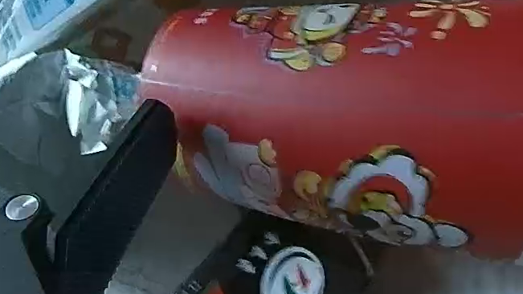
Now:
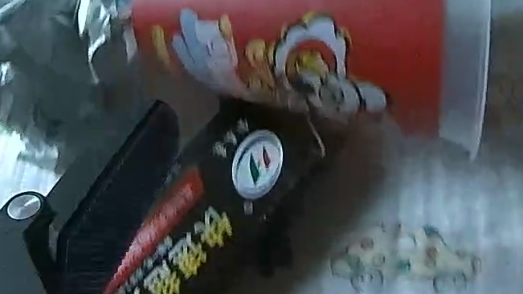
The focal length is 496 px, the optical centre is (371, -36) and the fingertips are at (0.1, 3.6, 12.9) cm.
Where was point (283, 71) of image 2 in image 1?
[340, 207]
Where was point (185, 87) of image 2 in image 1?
[205, 201]
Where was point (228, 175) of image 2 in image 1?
out of view
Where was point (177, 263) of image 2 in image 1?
out of view
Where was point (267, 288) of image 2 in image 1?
out of view
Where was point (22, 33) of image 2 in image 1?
out of view
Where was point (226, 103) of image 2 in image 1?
[251, 214]
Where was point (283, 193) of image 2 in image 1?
out of view
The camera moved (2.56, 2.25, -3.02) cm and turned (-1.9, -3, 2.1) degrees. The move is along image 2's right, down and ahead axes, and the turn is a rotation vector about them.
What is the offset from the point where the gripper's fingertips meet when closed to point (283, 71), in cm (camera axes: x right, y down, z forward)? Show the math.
Match in image 1: (340, 207)
Lens distortion: too large to triangulate
Depth by eye ≈ 13.7 cm
Right of the camera = (x − centre x) × depth ÷ focal length = (283 − 371) × 13.7 ÷ 496 = -2.4 cm
Down from the camera = (y − centre y) × depth ÷ focal length = (71 − (-36)) × 13.7 ÷ 496 = 3.0 cm
Offset = (right, down, depth) − fingertips = (-2.4, 3.0, 13.7) − (0.1, 3.6, 12.9) = (-2.5, -0.6, 0.8) cm
Between the fingers? maybe
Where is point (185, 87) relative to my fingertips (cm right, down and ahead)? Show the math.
Match in image 1: (205, 201)
Lens distortion: too large to triangulate
Depth by eye ≈ 15.8 cm
Right of the camera ≈ -6.4 cm
Down from the camera ≈ 4.2 cm
Offset = (right, down, depth) − fingertips = (-6.4, 4.2, 15.8) − (0.1, 3.6, 12.9) = (-6.5, 0.6, 2.9) cm
Between the fingers? no
